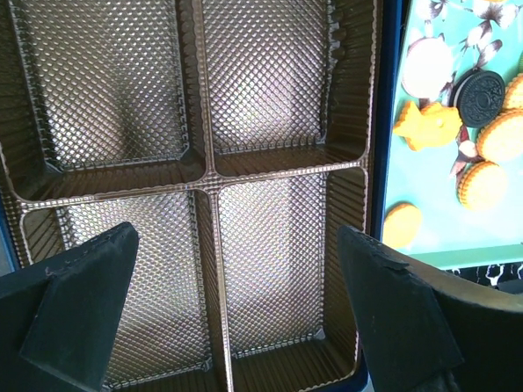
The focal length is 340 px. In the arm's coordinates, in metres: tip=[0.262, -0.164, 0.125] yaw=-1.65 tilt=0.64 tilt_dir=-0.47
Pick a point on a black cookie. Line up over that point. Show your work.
Black cookie: pixel (479, 93)
Going straight down, the gripper lands at: (215, 195)
Offset right in the image ~ 0.226 m
Offset up in the image ~ 0.059 m
Image right, in the arm's axes = (cos(yaw), sin(yaw)) = (cos(-1.65), sin(-1.65)) = (-0.079, -0.997)
Image up, in the arm's axes = (-sin(yaw), cos(yaw)) = (0.997, -0.079)
Move = offset right * image right + offset up * image up = 0.226 * (-0.079, -0.997) + 0.059 * (0.997, -0.079) = (0.041, -0.230) m
Target = tip + move = (0.262, -0.164) + (0.041, -0.230) = (0.303, -0.394) m
Length of the move = sqrt(0.041**2 + (-0.230)**2) = 0.234 m
Lined up to begin with (within 0.02 m)? 0.234 >= 0.02, so no
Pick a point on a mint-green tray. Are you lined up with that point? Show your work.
Mint-green tray: pixel (481, 32)
Going straight down, the gripper lands at: (215, 195)
Offset right in the image ~ 0.227 m
Offset up in the image ~ 0.106 m
Image right, in the arm's axes = (cos(yaw), sin(yaw)) = (cos(-1.65), sin(-1.65)) = (-0.079, -0.997)
Image up, in the arm's axes = (-sin(yaw), cos(yaw)) = (0.997, -0.079)
Move = offset right * image right + offset up * image up = 0.227 * (-0.079, -0.997) + 0.106 * (0.997, -0.079) = (0.088, -0.235) m
Target = tip + move = (0.262, -0.164) + (0.088, -0.235) = (0.350, -0.399) m
Length of the move = sqrt(0.088**2 + (-0.235)**2) = 0.251 m
Lined up (within 0.02 m)? 0.251 >= 0.02, so no
